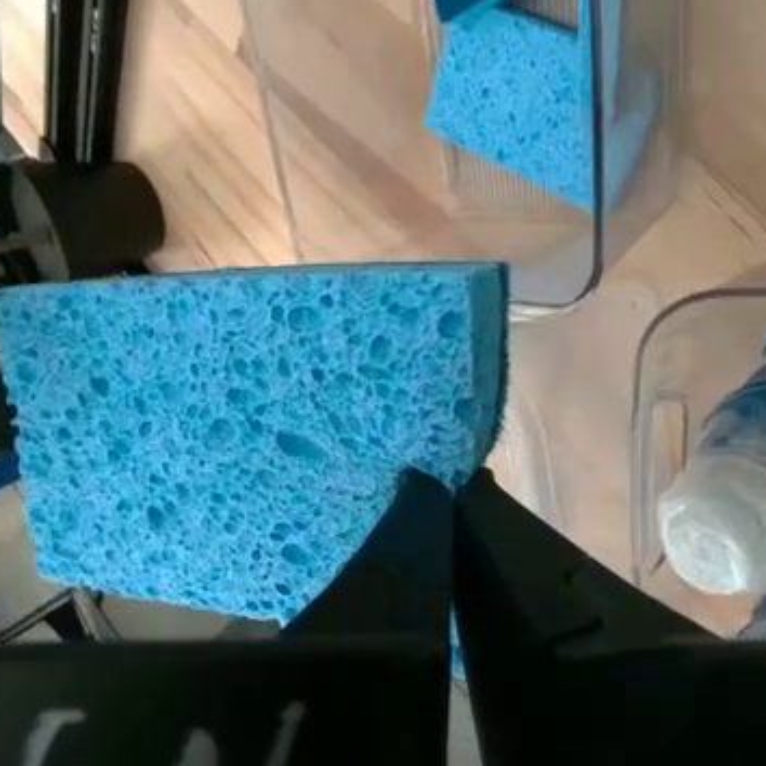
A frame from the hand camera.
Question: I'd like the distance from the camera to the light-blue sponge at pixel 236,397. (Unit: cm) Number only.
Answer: 11.4

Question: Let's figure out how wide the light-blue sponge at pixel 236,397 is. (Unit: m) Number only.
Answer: 0.059

